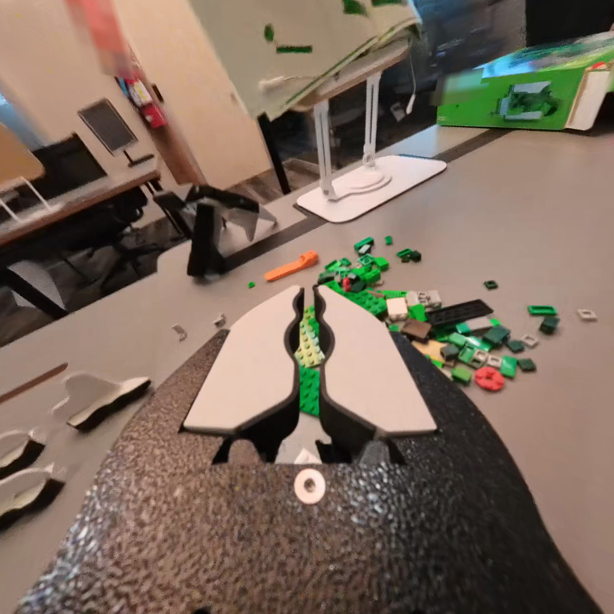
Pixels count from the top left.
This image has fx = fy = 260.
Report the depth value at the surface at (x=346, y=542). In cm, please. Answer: Roughly 4.3cm from the viewpoint.
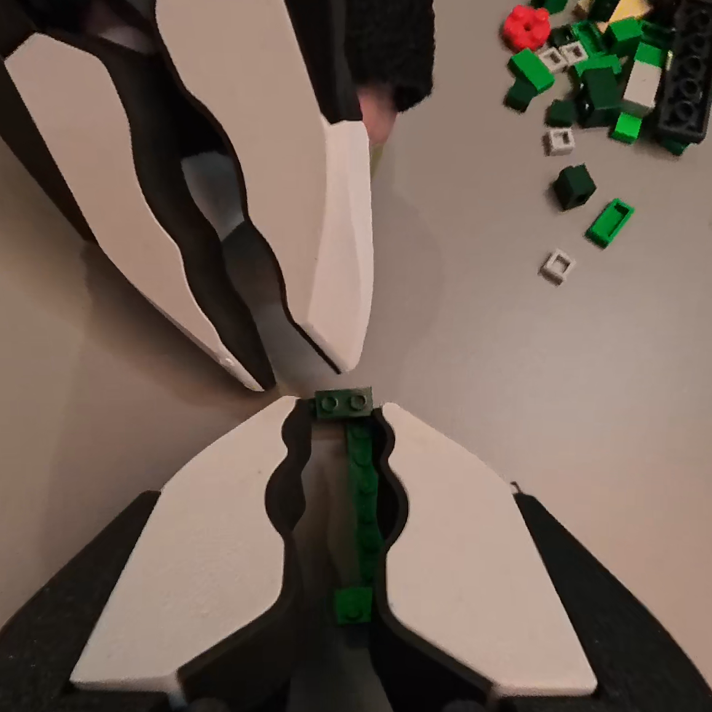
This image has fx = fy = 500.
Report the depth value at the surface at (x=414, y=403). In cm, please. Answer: Roughly 15.2cm from the viewpoint.
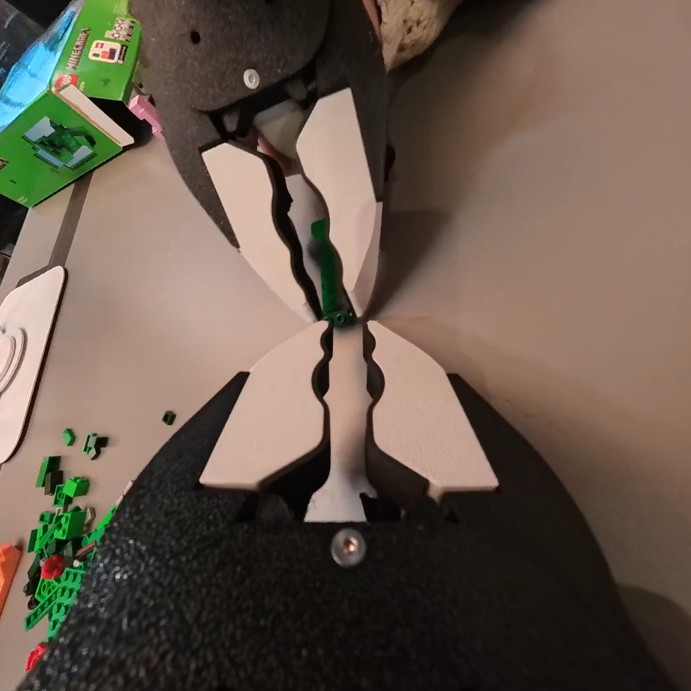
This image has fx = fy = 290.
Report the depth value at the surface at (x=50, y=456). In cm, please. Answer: Roughly 25.9cm from the viewpoint.
